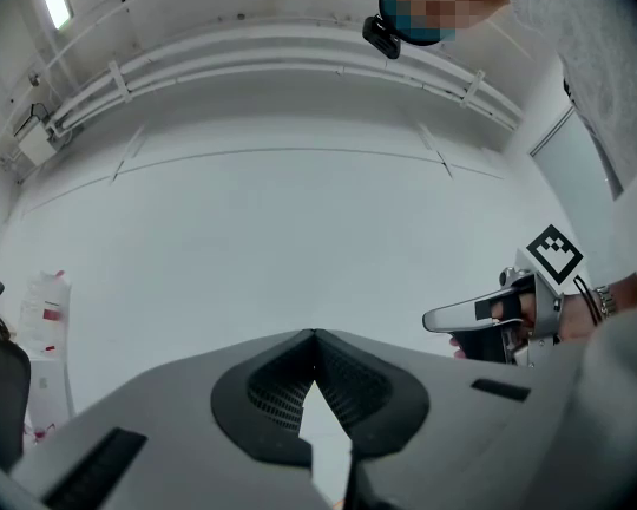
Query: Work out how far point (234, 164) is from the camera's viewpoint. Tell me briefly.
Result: 846 millimetres.
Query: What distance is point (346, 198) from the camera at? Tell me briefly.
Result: 837 millimetres, roughly.
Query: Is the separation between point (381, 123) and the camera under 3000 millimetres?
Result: yes
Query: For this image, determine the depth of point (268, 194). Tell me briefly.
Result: Around 798 millimetres.
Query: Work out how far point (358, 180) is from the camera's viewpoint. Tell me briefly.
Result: About 891 millimetres from the camera.
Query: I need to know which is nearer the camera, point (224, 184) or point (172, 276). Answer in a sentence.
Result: Point (172, 276) is in front.
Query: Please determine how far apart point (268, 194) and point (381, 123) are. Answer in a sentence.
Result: The distance is about 1107 millimetres.
